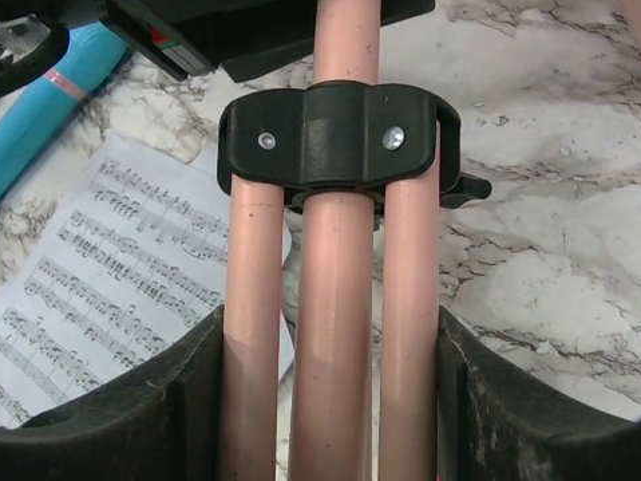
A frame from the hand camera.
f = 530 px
### depth of the surface at 99,231
Give it in cm. Roughly is fine.
39

### Seen from the camera, which is farther off, the surface at 257,176 or the surface at 80,351?
surface at 80,351

### Work out how far the surface at 333,64 is from the camera's viewpoint. Give it in cm. Roughly is fine.
15

### camera to the surface at 557,150 distance pls
Give it in cm. Roughly is fine.
28

